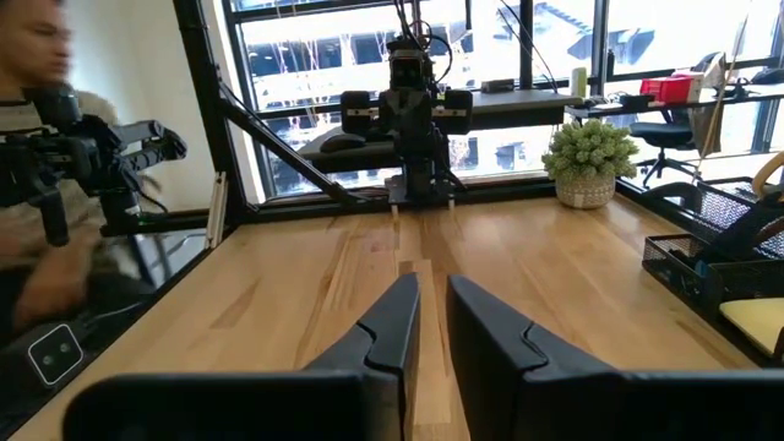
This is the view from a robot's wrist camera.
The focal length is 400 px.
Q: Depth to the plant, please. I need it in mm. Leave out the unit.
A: 620
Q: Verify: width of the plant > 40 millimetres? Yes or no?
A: Yes.
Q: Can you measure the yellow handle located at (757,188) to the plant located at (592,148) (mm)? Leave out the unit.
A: 239
